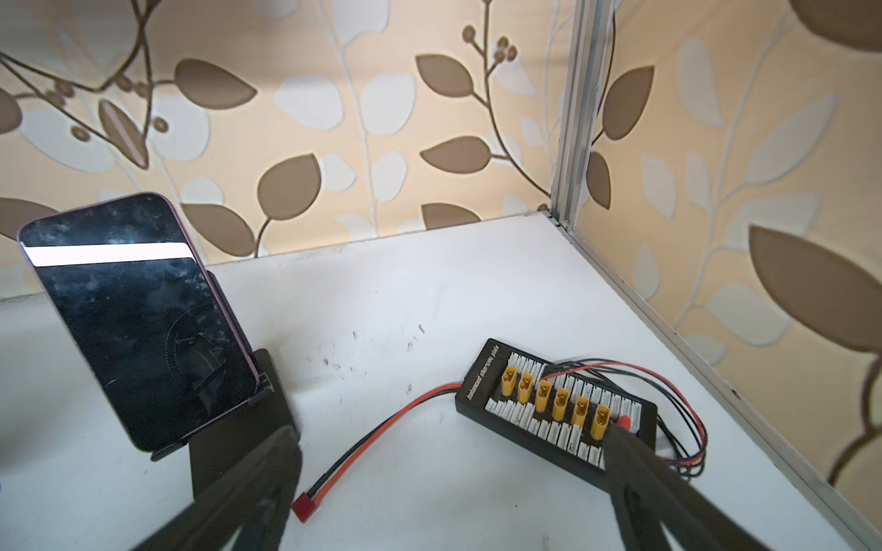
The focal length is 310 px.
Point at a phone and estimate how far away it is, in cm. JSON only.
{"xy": [111, 255], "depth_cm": 19.1}
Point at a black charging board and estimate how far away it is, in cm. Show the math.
Pixel: (479, 396)
Endpoints: (538, 455), (579, 374)
Size in the image = √((579 - 538)² + (455 - 374)²) = 91 px
Real size ≈ 6.8 cm
Depth = focal length × real size / size in the image = 310 × 6.8 / 91 = 23.2 cm
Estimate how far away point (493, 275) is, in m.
0.40
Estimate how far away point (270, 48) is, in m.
0.37
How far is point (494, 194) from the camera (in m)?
0.52
